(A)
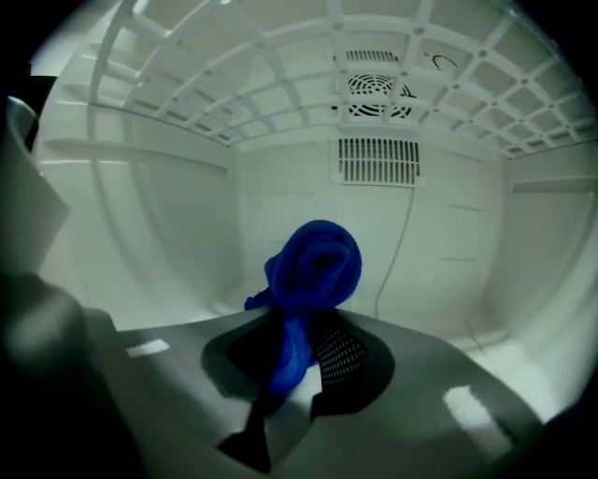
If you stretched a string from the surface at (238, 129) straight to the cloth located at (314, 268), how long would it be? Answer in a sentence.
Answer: I'd say 152 mm.
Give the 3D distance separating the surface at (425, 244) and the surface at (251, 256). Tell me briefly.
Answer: 215 mm or so.
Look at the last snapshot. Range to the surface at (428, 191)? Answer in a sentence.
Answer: It's roughly 116 mm from the lens.
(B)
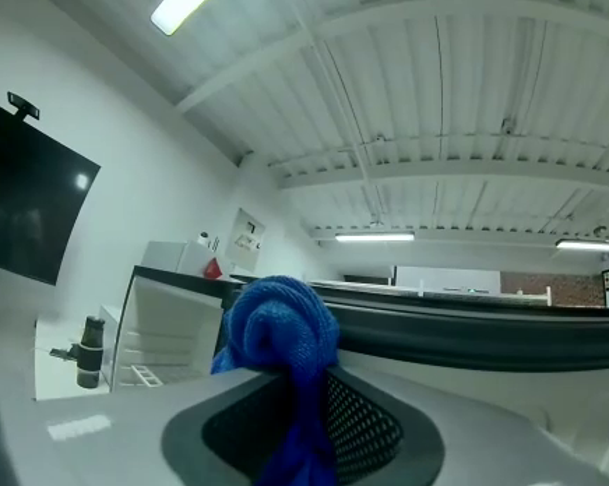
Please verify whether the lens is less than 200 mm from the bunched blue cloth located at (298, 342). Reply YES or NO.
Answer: YES
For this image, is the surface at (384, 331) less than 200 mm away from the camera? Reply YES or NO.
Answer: YES
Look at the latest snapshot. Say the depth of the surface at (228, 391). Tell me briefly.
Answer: Depth: 65 mm.
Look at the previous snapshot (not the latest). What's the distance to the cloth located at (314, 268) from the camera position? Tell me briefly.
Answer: Depth: 94 mm.
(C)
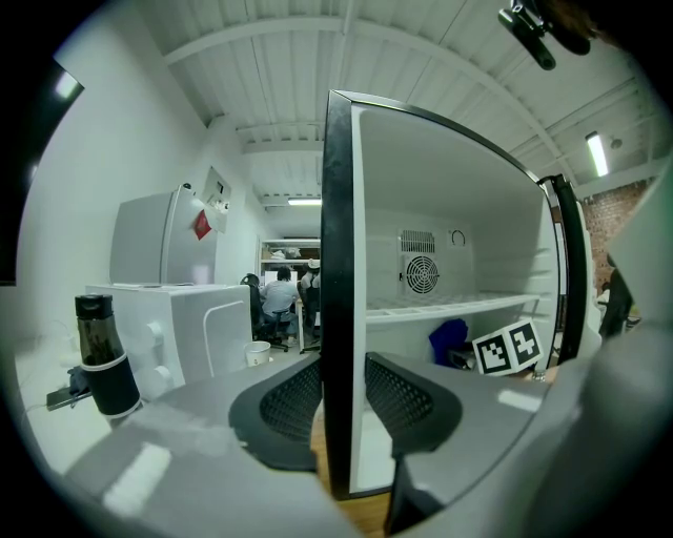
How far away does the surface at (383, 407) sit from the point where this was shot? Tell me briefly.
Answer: Looks like 76 mm.
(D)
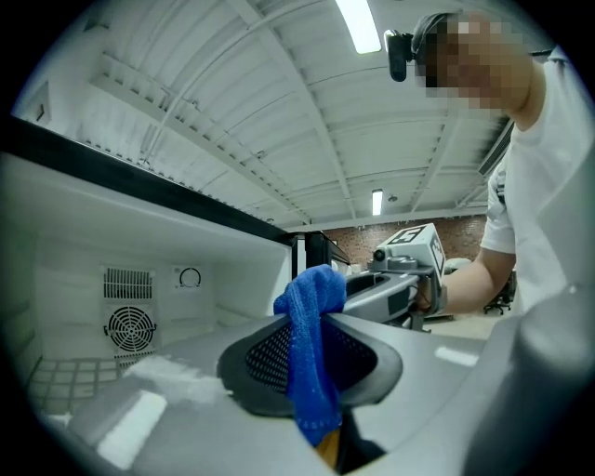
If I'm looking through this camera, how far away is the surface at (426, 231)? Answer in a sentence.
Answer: The surface at (426, 231) sits about 158 mm away.
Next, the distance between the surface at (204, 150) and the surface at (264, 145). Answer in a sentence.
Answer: It comes to 877 mm.
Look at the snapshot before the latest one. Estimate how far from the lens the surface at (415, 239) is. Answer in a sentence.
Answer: It's 333 mm away.
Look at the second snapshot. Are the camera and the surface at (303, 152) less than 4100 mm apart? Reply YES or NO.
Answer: YES
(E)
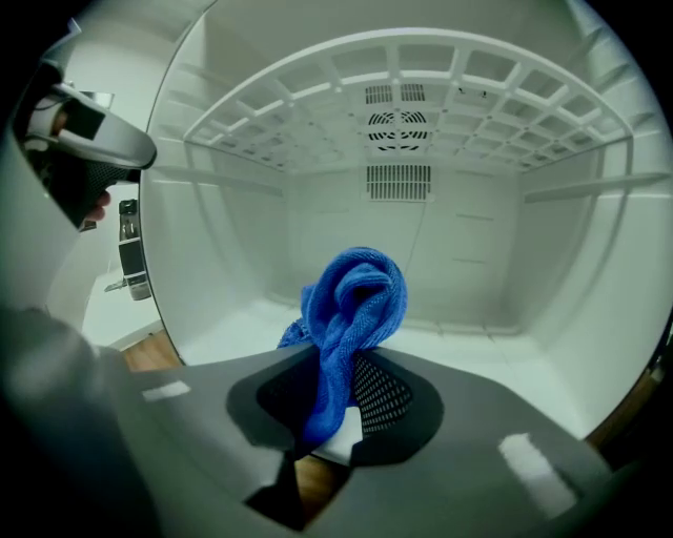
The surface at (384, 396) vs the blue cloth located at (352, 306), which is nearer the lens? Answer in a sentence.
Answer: It's the surface at (384, 396).
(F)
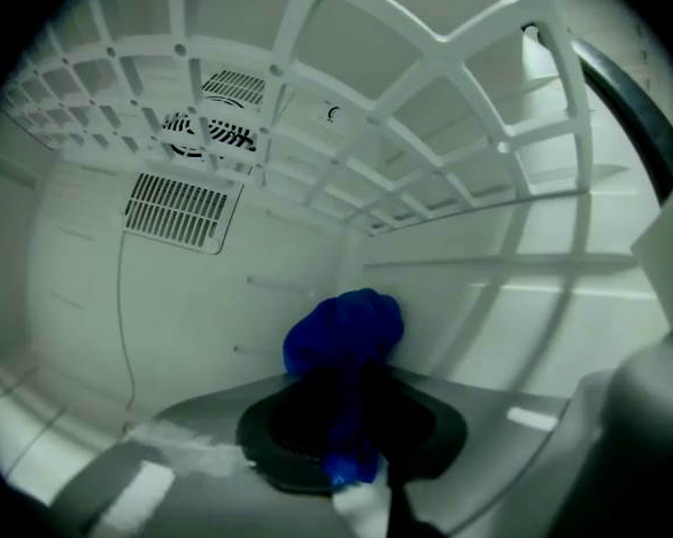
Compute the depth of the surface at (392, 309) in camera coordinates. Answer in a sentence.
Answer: The depth is 108 mm.
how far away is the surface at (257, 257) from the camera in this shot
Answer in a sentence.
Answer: It's about 139 mm away.
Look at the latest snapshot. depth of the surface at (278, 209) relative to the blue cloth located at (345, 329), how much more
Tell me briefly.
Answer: 49 mm, approximately.
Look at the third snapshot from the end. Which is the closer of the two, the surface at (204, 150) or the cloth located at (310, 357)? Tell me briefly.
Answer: Closer: the cloth located at (310, 357)
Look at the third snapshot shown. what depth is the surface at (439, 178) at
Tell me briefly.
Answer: Maybe 187 mm.
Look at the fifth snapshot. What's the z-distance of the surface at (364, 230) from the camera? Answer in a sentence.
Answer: It's roughly 230 mm from the lens.
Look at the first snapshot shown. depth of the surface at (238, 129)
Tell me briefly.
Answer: Estimated at 118 mm.
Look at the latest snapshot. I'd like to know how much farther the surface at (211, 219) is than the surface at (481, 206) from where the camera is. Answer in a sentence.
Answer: I'd say 53 mm.
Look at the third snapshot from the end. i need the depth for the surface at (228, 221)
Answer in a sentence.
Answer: The depth is 123 mm.
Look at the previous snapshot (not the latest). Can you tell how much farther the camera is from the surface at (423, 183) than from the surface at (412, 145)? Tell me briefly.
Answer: 50 mm more distance.
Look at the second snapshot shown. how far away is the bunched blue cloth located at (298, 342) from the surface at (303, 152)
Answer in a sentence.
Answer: The distance is about 2531 mm.
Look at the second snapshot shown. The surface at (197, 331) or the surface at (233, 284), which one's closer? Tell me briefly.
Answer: The surface at (233, 284), by the look of it.
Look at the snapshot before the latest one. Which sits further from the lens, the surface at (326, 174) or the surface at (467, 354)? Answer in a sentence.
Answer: The surface at (326, 174) is deeper.
